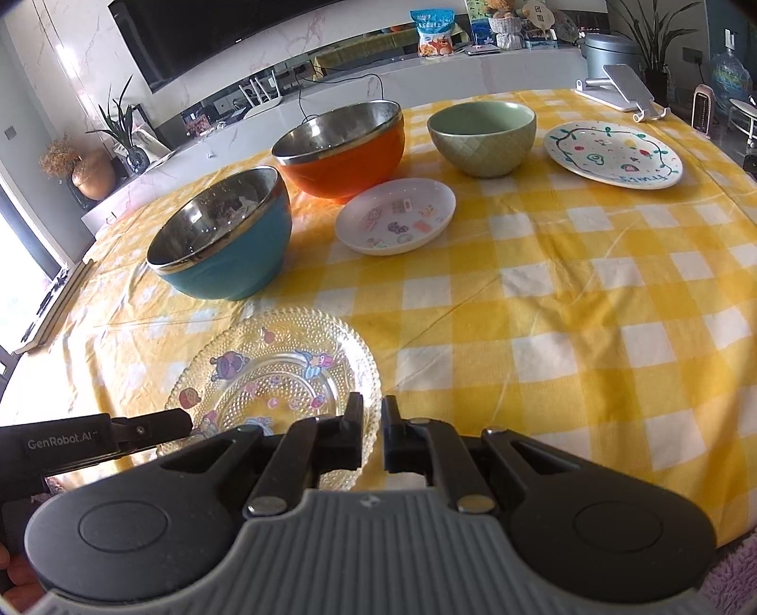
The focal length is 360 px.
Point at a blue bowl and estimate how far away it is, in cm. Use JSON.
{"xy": [227, 241], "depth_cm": 20.5}
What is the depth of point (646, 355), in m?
0.141
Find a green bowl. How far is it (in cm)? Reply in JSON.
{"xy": [483, 137], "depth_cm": 22.7}
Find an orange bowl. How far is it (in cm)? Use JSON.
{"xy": [346, 152], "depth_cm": 24.9}
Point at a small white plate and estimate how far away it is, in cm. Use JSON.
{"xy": [395, 218], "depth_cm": 27.0}
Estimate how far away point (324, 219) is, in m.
0.307
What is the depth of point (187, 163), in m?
1.509
